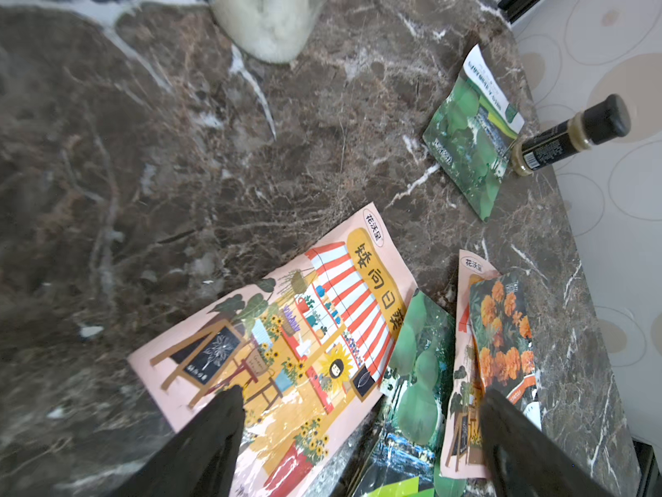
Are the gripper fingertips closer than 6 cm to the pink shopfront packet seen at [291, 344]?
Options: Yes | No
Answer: No
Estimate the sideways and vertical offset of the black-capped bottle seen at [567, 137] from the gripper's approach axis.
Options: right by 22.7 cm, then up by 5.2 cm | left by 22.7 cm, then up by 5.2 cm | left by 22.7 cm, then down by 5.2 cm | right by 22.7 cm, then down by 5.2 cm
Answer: right by 22.7 cm, then up by 5.2 cm
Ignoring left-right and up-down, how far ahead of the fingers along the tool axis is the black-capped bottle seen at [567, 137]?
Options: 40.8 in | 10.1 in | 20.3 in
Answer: 10.1 in
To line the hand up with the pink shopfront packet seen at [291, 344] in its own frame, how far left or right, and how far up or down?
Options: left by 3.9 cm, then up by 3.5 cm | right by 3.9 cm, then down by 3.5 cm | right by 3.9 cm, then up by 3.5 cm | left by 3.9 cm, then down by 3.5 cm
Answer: left by 3.9 cm, then down by 3.5 cm
